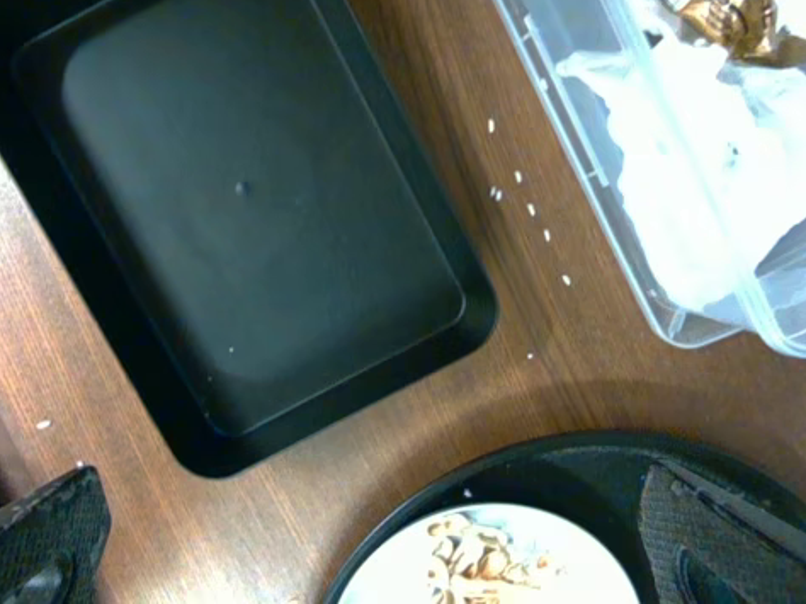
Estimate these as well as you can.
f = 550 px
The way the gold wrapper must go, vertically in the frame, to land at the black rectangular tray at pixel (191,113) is down.
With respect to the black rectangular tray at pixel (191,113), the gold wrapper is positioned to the right in the frame.
